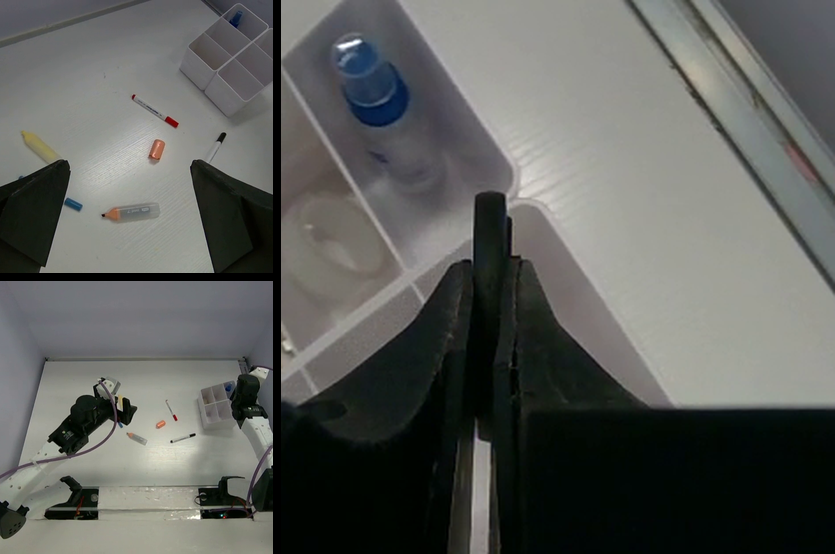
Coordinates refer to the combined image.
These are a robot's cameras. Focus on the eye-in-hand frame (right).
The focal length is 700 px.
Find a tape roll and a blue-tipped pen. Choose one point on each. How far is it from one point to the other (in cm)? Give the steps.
Tape roll: pixel (322, 239), depth ≈ 31.5 cm
Blue-tipped pen: pixel (371, 93), depth ≈ 25.1 cm
Offset across the image ≈ 6.7 cm
Depth offset = 31.5 - 25.1 = 6.4 cm
Straight-line distance = √(offset across the image² + depth offset²) = √(6.7² + 6.4²) = 9.3 cm
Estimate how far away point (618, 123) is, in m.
0.376
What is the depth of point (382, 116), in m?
0.266
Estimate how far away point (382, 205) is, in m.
0.358
